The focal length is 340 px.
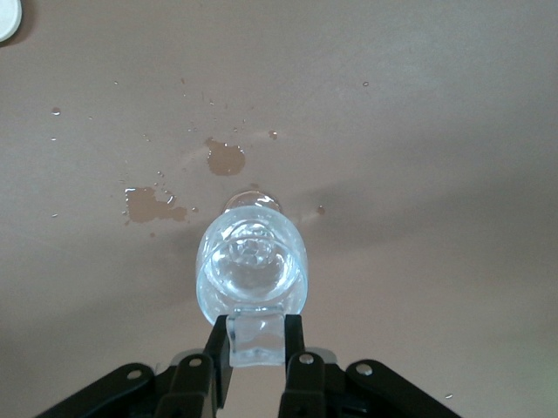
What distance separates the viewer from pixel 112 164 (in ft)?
1.188

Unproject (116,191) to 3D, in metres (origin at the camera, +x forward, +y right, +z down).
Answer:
(0.367, -0.180, -0.021)

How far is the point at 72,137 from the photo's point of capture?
0.354 meters

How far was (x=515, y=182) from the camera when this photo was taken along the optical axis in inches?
15.71

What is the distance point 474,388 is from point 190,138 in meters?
0.485

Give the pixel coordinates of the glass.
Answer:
(251,271)

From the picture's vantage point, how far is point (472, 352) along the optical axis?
43.7cm

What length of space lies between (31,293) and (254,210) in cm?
30.9

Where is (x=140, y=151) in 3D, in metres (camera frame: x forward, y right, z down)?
(0.362, -0.151, -0.064)

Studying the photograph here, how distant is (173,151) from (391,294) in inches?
12.05

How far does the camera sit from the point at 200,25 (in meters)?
0.345

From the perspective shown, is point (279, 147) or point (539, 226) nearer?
point (279, 147)

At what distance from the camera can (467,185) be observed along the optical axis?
39.5cm

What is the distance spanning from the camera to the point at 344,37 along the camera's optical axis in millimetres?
357

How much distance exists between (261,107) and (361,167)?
130 millimetres

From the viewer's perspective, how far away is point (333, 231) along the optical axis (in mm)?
393

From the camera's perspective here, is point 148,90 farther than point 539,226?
No

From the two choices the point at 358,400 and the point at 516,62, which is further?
the point at 516,62
